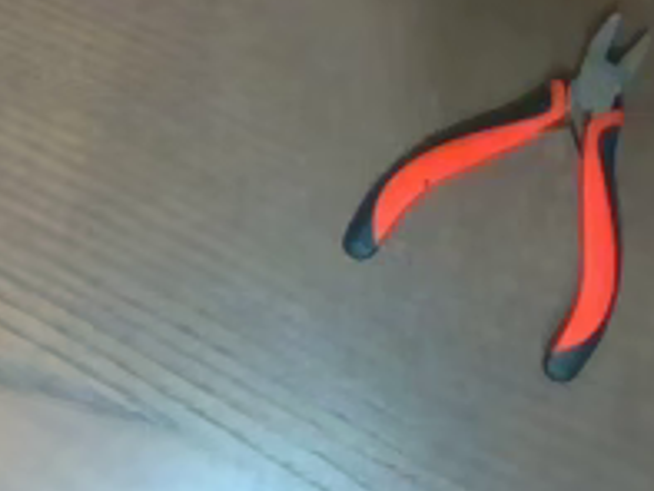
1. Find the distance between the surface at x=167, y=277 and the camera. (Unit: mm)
It's 344 mm away.
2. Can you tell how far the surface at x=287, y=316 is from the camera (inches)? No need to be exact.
It's about 13 in away.
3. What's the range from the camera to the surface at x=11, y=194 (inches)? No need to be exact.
14 in or so.
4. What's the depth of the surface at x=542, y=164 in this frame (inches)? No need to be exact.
About 13 in from the camera.
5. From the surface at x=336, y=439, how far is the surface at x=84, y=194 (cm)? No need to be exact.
Close to 11 cm.
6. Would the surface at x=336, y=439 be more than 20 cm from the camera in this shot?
yes
